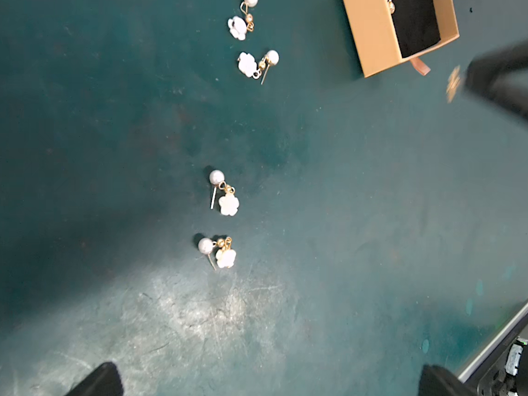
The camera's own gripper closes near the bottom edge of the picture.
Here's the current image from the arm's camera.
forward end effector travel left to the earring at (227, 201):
9cm.
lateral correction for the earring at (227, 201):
Left.
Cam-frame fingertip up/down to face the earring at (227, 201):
Up.
